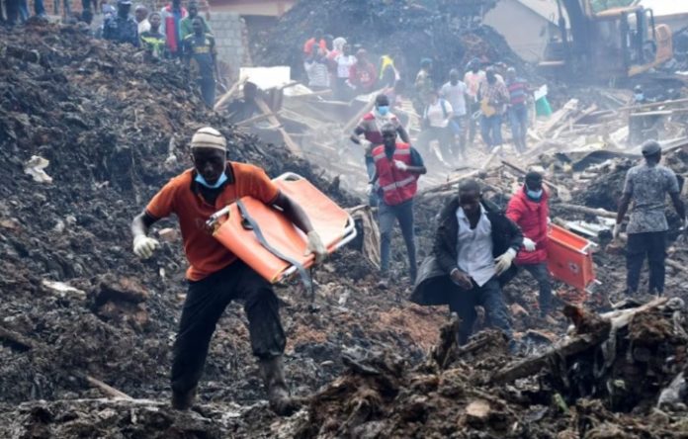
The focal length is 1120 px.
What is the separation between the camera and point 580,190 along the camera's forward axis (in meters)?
17.4

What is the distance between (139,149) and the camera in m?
14.8

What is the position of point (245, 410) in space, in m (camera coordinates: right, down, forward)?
(-0.63, 1.23, 7.18)

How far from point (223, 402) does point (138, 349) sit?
4.53 feet

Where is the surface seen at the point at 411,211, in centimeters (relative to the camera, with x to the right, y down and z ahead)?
(83, -10, 1369)

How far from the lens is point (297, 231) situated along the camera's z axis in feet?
23.9

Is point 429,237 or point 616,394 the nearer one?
point 616,394

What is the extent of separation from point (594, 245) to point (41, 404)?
27.7ft

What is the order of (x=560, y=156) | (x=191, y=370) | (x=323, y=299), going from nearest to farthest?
1. (x=191, y=370)
2. (x=323, y=299)
3. (x=560, y=156)

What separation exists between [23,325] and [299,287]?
362cm

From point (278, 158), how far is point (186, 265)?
4823mm

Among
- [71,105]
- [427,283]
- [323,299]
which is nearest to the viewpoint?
[427,283]

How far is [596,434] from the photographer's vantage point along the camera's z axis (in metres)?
4.88

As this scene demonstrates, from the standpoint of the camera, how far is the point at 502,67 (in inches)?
1357

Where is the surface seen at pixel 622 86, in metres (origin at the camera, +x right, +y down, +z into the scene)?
(8.86, -4.23, 35.56)

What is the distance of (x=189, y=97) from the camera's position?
18094mm

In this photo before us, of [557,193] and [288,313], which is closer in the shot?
[288,313]

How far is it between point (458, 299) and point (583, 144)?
17.5 metres

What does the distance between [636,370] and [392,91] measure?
23.3m

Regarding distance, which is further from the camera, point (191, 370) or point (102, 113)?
point (102, 113)

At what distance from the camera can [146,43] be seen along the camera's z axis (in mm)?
21125

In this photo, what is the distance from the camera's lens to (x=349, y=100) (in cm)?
2802

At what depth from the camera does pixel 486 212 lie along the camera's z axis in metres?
9.48
